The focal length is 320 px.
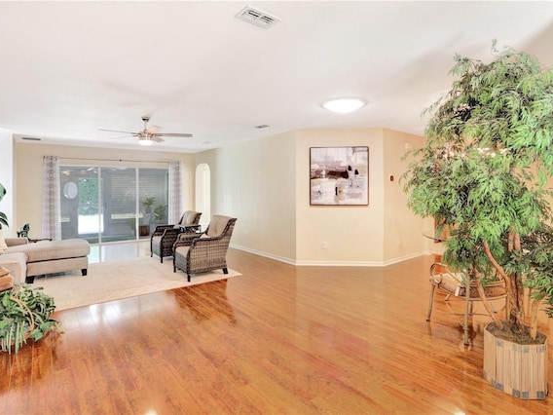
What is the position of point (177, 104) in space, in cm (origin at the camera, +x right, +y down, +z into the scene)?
(-134, -140, 438)

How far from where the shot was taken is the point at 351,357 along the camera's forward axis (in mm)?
2661

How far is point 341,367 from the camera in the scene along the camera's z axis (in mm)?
2504

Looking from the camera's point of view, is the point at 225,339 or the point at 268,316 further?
the point at 268,316

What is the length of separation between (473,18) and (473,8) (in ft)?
0.44

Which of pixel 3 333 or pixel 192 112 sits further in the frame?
pixel 192 112

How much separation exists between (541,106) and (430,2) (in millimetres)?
917

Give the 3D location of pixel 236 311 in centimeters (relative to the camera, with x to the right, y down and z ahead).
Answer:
(-47, 122, 376)

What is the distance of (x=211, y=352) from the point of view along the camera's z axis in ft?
9.23

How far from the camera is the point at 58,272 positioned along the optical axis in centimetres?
527

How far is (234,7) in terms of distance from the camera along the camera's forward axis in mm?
2058

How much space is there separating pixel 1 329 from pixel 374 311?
363cm

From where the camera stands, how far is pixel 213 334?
3157 mm

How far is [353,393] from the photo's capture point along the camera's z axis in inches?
86.0

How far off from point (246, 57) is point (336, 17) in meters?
0.96

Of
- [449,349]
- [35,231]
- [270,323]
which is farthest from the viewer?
[35,231]

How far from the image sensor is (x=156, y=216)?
9664 mm

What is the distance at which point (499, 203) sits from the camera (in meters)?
1.94

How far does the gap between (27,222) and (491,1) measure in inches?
372

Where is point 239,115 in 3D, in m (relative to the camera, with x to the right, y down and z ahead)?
(-0.58, -1.43, 4.98)

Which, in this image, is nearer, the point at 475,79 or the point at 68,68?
the point at 475,79

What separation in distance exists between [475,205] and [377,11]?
55.8 inches

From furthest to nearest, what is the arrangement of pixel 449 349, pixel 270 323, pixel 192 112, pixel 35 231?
pixel 35 231, pixel 192 112, pixel 270 323, pixel 449 349
